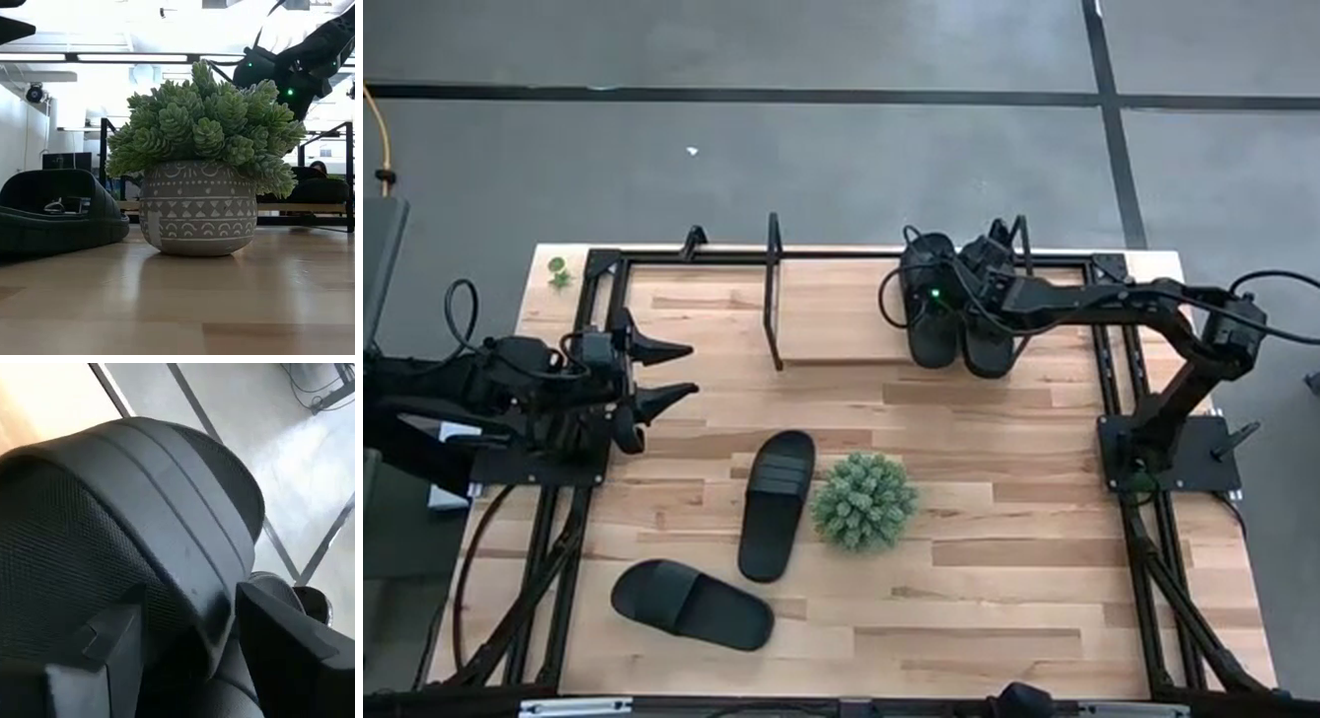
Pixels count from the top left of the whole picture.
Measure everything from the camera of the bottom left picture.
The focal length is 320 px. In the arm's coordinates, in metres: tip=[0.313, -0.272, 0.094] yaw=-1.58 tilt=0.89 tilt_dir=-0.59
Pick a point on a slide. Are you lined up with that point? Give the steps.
Slide: at (71, 550)
Going straight down, the gripper lands at: (197, 595)
Gap right in the picture: about -0.042 m
Gap up in the picture: about 0.011 m
Picture right, in the arm's axes = (cos(yaw), sin(yaw)) = (cos(-1.58), sin(-1.58)) = (-0.009, -1.000)
Picture up, in the arm's axes = (-sin(yaw), cos(yaw)) = (1.000, -0.009)
Move = gap right * picture right + gap up * picture up = -0.042 * (-0.009, -1.000) + 0.011 * (1.000, -0.009) = (0.011, 0.042) m
New position = tip + move = (0.313, -0.272) + (0.011, 0.042) = (0.324, -0.230) m
Distance to move = sqrt(0.011^2 + 0.042^2) = 0.043 m
Lined up (within 0.02 m)? 0.043 >= 0.02, so no
